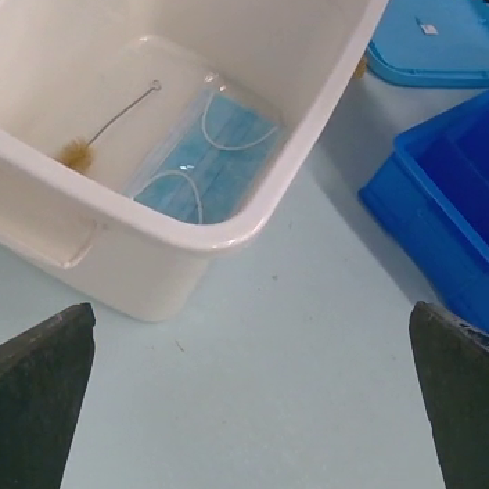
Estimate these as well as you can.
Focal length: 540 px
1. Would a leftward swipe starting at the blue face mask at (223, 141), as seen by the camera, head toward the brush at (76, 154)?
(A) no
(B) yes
B
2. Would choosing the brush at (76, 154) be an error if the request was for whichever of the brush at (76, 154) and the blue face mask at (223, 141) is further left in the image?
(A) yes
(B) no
B
